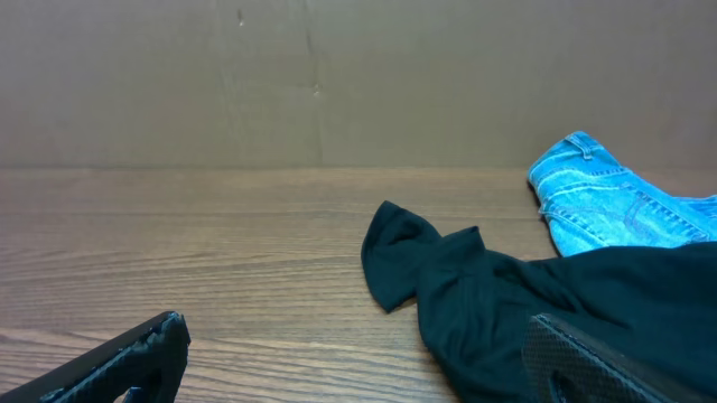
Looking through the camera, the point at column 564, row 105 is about 21.7 inches away.
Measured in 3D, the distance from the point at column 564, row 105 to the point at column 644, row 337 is 15.4 inches.
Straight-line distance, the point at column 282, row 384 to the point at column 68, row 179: 24.0 inches.
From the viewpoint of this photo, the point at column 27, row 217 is 20.6 inches away.
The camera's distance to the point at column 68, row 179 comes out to 25.2 inches.
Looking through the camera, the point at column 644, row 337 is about 10.5 inches away.
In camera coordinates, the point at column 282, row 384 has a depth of 10.8 inches.
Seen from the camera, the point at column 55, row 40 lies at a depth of 22.7 inches.
